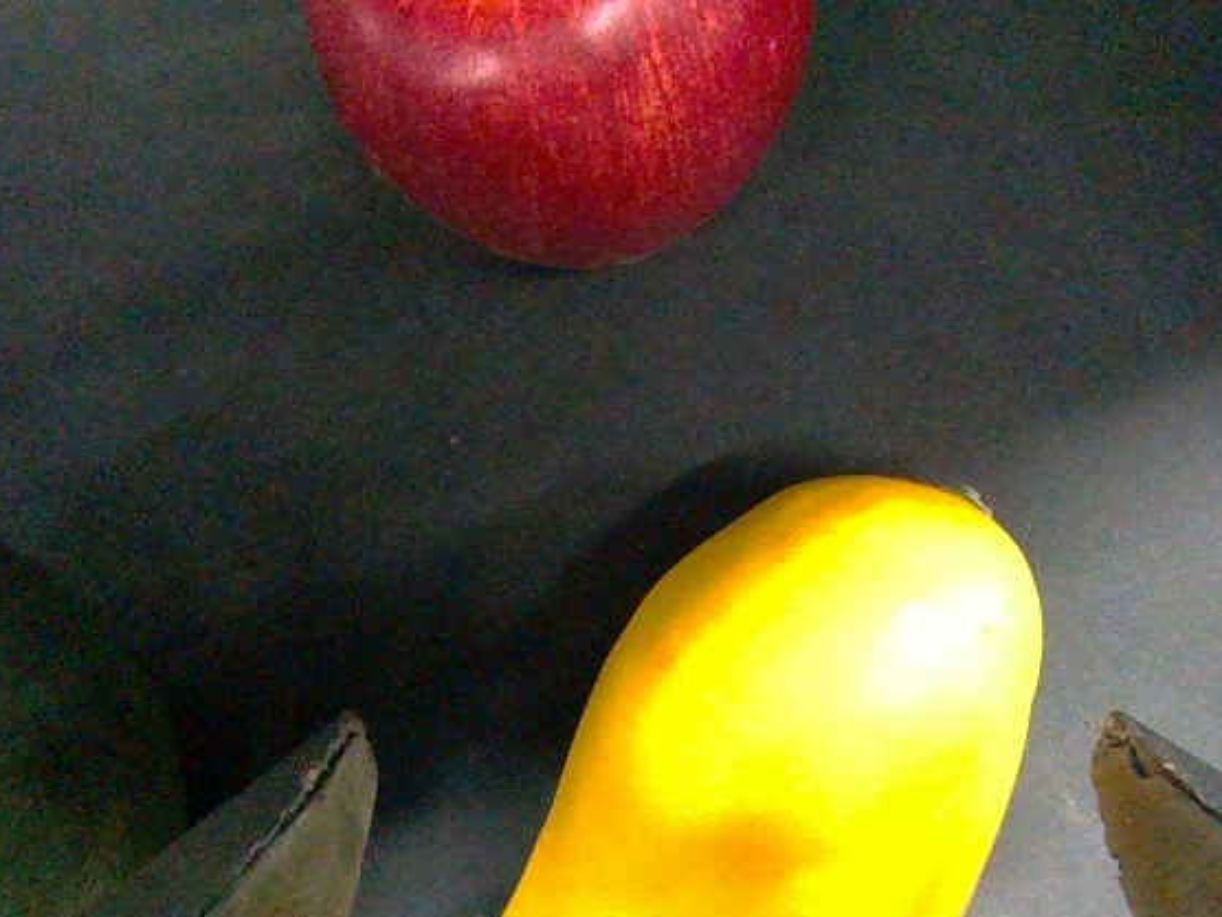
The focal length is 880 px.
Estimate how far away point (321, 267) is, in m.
0.176
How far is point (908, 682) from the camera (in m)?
0.108
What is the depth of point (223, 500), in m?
0.167
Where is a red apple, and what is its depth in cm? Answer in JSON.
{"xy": [561, 111], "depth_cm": 12.3}
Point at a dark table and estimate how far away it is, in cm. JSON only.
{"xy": [1172, 264], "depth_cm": 17.4}
